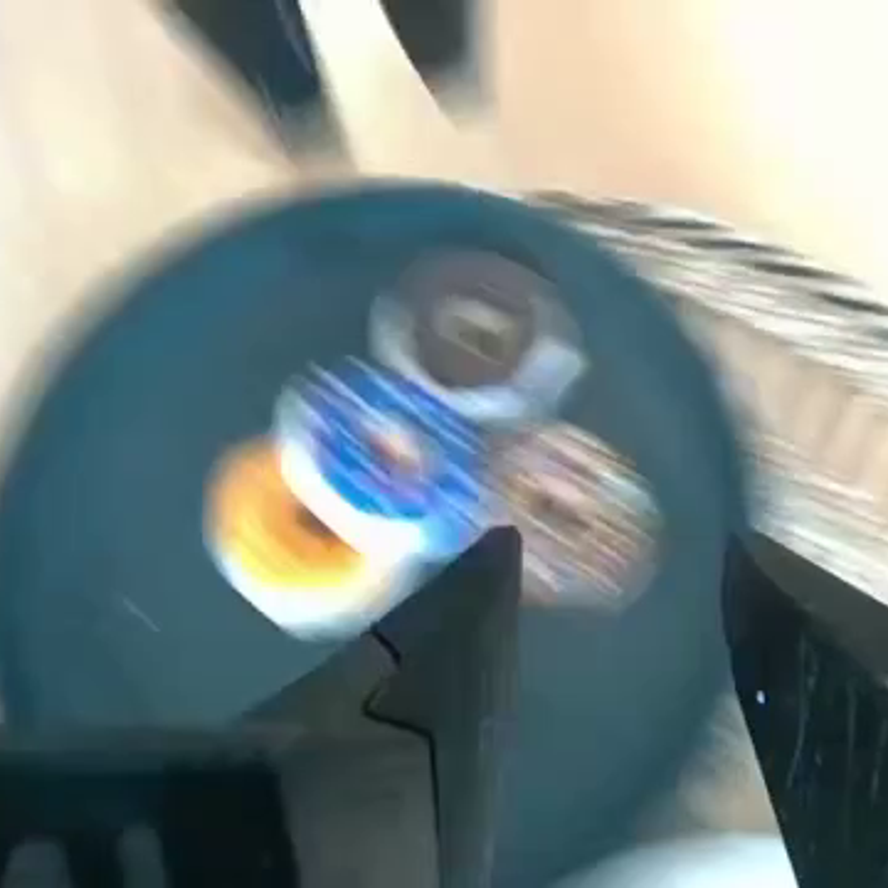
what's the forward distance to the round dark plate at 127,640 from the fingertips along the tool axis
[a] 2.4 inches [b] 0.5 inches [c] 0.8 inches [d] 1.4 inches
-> a
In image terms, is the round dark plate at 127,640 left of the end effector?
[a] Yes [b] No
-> a
